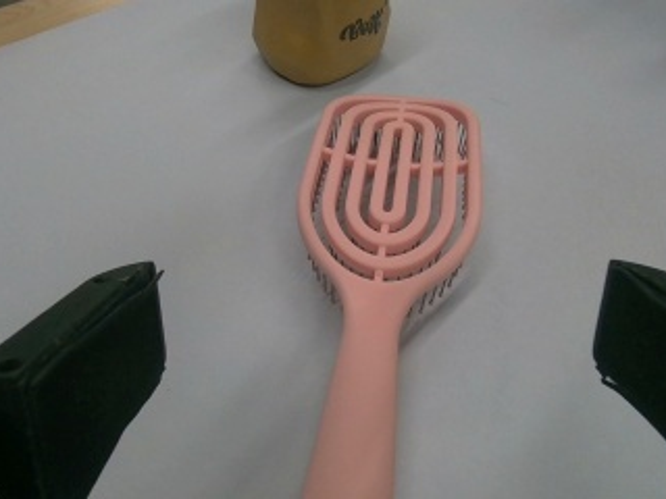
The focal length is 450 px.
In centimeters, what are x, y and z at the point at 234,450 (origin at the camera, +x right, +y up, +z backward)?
(-3.4, -6.9, -15.4)

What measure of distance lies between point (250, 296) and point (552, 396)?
124 millimetres

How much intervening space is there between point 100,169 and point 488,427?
0.699 ft

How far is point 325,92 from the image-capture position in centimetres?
27.3

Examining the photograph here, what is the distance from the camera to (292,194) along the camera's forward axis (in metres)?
0.223

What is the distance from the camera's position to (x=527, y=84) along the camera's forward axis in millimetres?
289

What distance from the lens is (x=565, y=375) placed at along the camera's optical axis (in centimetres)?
17.5

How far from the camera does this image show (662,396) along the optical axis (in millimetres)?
75

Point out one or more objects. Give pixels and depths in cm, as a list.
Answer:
- pink hairbrush (390, 258): 16.9 cm

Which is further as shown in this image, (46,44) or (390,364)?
(46,44)

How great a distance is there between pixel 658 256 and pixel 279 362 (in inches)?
7.20

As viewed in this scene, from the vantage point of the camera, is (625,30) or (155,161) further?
(625,30)

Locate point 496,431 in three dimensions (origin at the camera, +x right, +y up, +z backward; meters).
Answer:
(0.059, -0.066, -0.162)

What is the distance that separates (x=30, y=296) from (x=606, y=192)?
0.278 metres

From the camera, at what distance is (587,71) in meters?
0.301

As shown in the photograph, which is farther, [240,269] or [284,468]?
[240,269]

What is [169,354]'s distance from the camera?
0.565 feet

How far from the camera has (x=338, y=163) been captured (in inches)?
7.41
